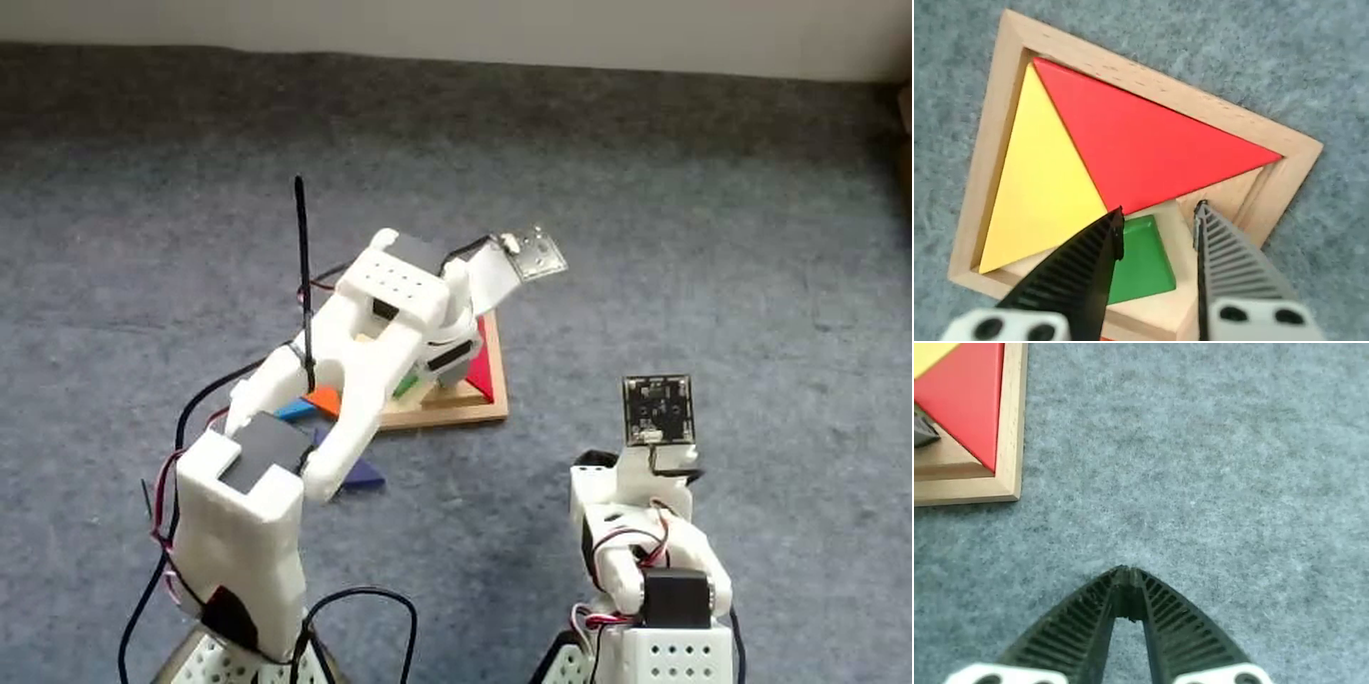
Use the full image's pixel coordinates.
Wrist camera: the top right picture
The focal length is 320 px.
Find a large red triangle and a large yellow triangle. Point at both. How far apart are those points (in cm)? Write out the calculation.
Large red triangle: at (1148, 150), depth: about 11.9 cm
Large yellow triangle: at (1042, 185), depth: about 12.8 cm
Difference across the image: about 4.4 cm
Depth difference = 12.8 - 11.9 = 0.9 cm
Total distance = sqrt(difference across the image^2 + depth difference^2) = sqrt(4.4^2 + 0.9^2) = 4.5 cm
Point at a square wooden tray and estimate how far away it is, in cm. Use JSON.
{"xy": [1284, 153], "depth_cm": 11.6}
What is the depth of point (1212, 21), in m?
0.11
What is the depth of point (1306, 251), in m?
0.14
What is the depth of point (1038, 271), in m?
0.09
